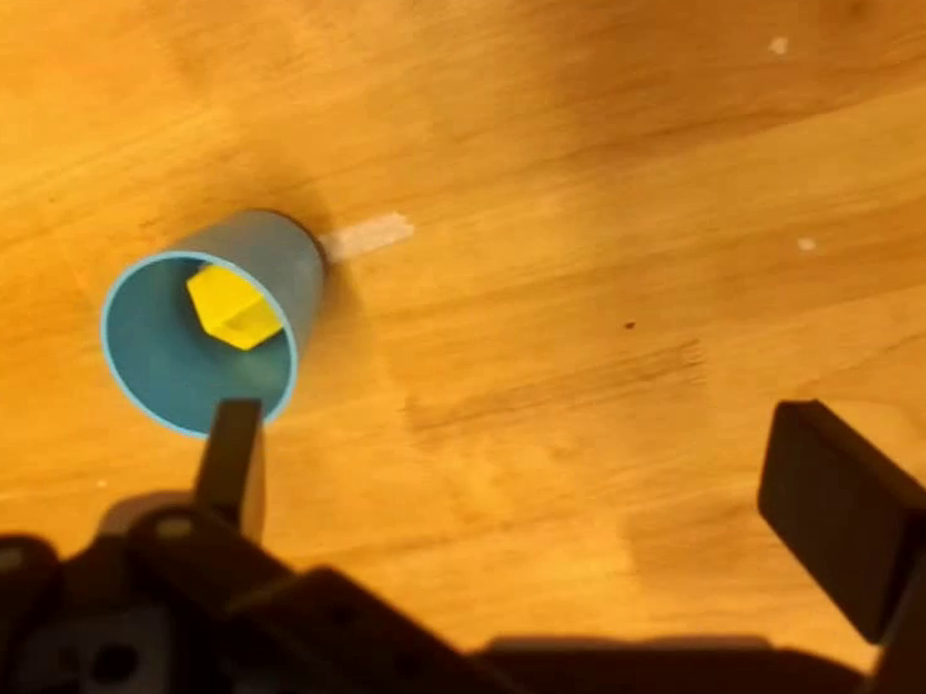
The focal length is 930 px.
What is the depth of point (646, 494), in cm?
43.6
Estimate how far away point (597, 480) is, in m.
0.438
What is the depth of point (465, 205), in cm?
38.8
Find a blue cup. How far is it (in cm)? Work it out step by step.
Pixel: (175, 350)
Endpoints: (115, 379), (324, 286)
Size in pixels = √((324 - 115)² + (379 - 286)²) = 229 px
Actual size ≈ 9.5 cm
Distance = focal length · actual size / size in pixels = 930 · 9.5 / 229 = 38.6 cm
